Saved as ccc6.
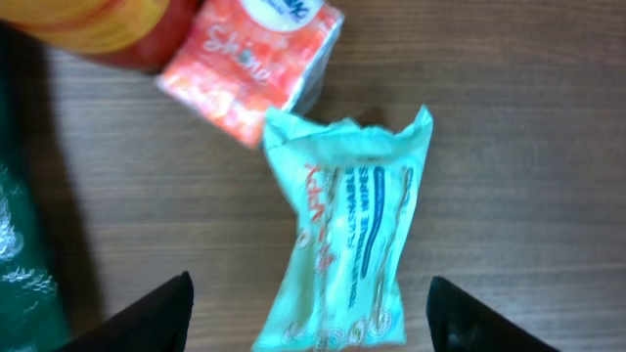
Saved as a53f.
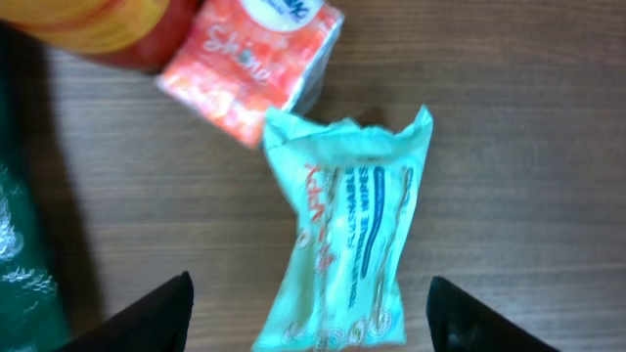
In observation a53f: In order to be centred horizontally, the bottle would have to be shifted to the right.
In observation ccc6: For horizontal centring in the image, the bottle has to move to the right.
